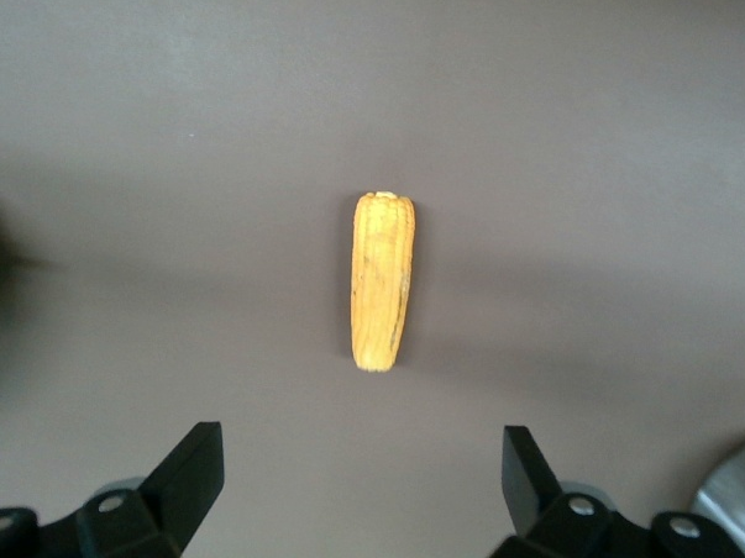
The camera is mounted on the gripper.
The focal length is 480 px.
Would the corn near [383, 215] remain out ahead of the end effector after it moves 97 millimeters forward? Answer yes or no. Yes
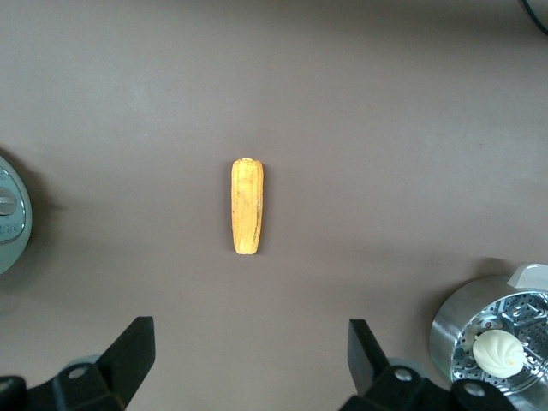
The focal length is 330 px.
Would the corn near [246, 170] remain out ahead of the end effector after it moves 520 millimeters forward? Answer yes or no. No
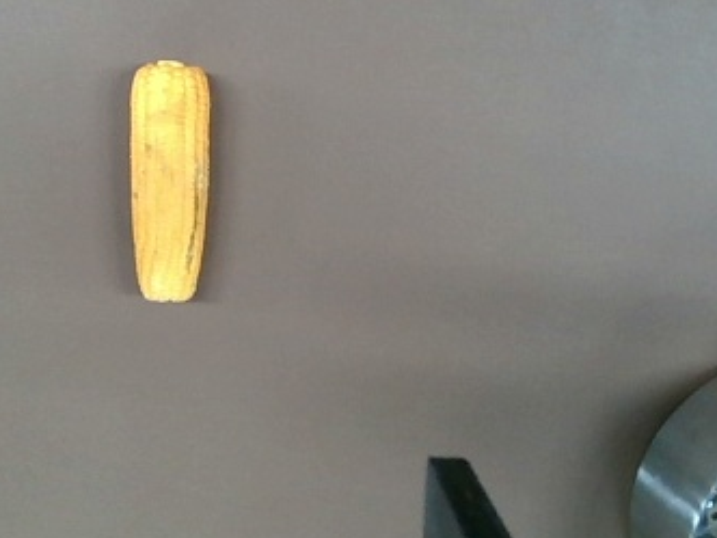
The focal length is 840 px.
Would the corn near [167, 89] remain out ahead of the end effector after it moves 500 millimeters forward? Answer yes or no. No
